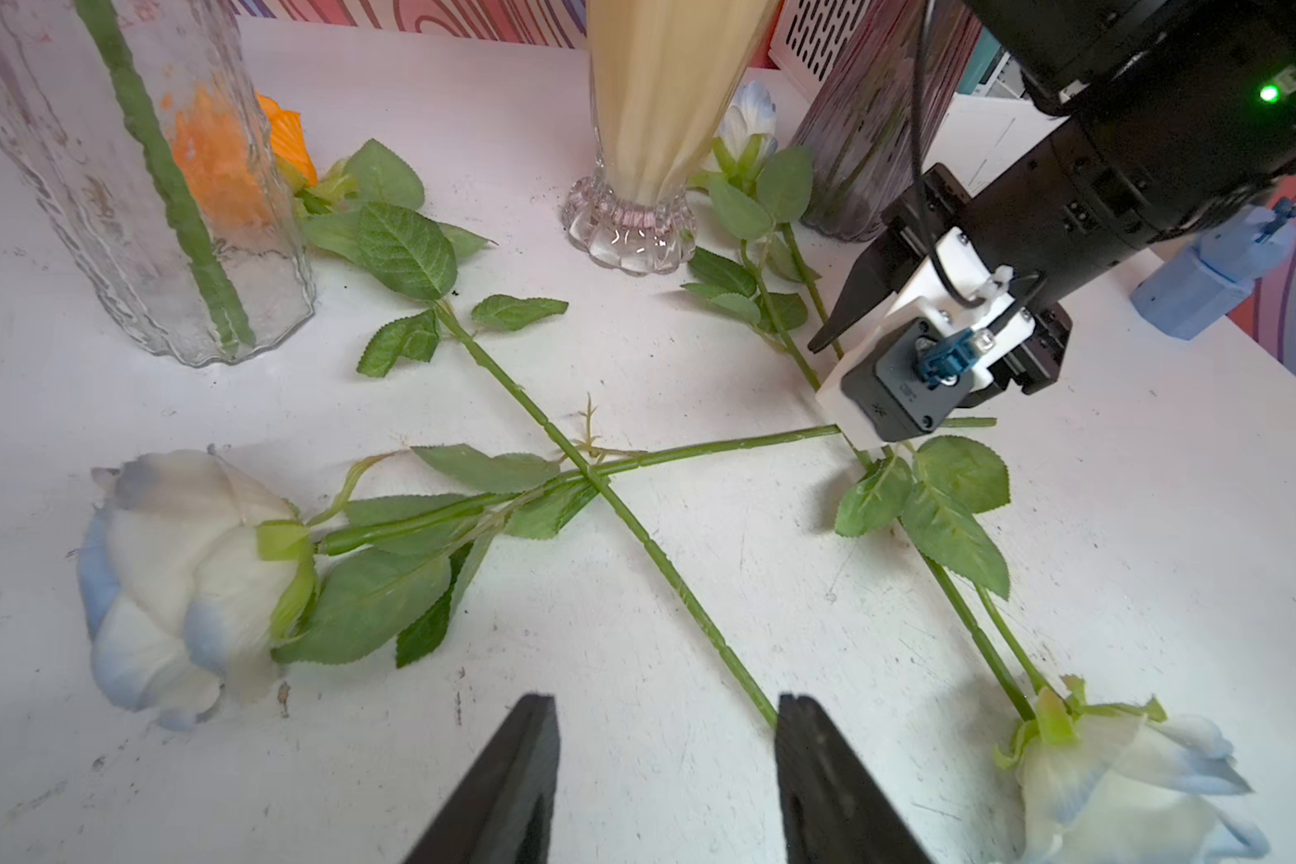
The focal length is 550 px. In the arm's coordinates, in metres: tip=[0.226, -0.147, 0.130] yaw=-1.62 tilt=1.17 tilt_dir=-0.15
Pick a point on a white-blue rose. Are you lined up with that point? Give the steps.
White-blue rose: at (179, 589)
Where the gripper would land, going straight down: (575, 812)
Gap right in the image ≈ -0.116 m
Gap up in the image ≈ 0.037 m
Image right, in the arm's axes = (cos(yaw), sin(yaw)) = (cos(-1.62), sin(-1.62)) = (-0.049, -0.999)
Image up, in the arm's axes = (-sin(yaw), cos(yaw)) = (0.999, -0.049)
Move = gap right × image right + gap up × image up = -0.116 × (-0.049, -0.999) + 0.037 × (0.999, -0.049) = (0.043, 0.114) m
Goal = tip + move = (0.226, -0.147) + (0.043, 0.114) = (0.269, -0.033) m
Length of the move = √(0.043² + 0.114²) = 0.122 m
Lined up (within 0.02 m)? 0.122 ≥ 0.02, so no
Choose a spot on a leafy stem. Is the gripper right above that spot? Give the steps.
Leafy stem: at (443, 308)
Where the gripper would land, going straight down: (575, 812)
Gap right in the image ≈ -0.091 m
Gap up in the image ≈ 0.201 m
Image right, in the arm's axes = (cos(yaw), sin(yaw)) = (cos(-1.62), sin(-1.62)) = (-0.049, -0.999)
Image up, in the arm's axes = (-sin(yaw), cos(yaw)) = (0.999, -0.049)
Move = gap right × image right + gap up × image up = -0.091 × (-0.049, -0.999) + 0.201 × (0.999, -0.049) = (0.205, 0.081) m
Goal = tip + move = (0.226, -0.147) + (0.205, 0.081) = (0.431, -0.066) m
Length of the move = √(0.205² + 0.081²) = 0.220 m
Lined up (within 0.02 m)? 0.220 ≥ 0.02, so no
